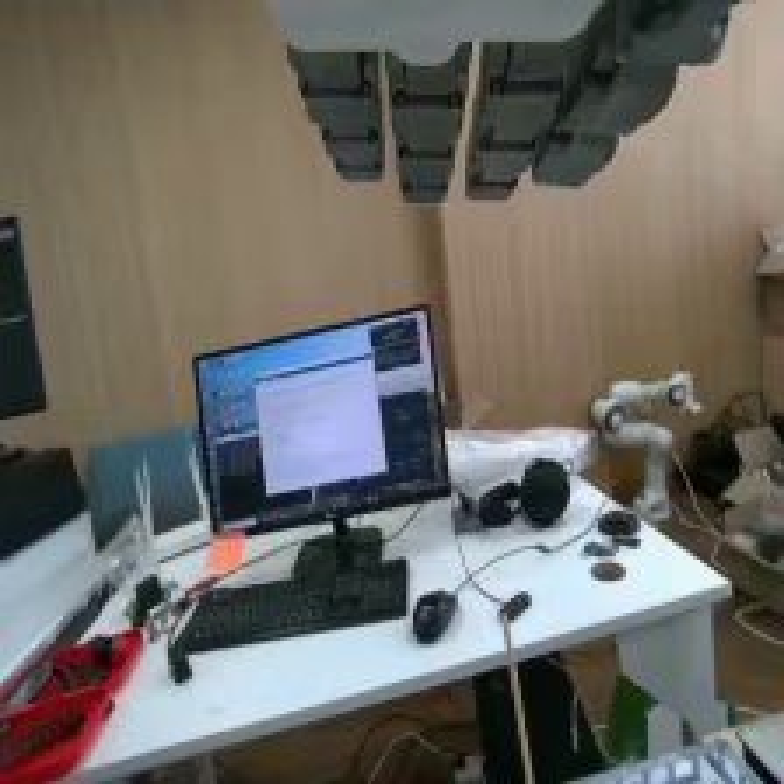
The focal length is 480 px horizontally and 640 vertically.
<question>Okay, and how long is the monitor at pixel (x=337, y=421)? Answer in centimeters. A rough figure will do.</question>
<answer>about 53 centimeters</answer>
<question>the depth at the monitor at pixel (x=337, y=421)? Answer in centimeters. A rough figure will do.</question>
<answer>about 107 centimeters</answer>
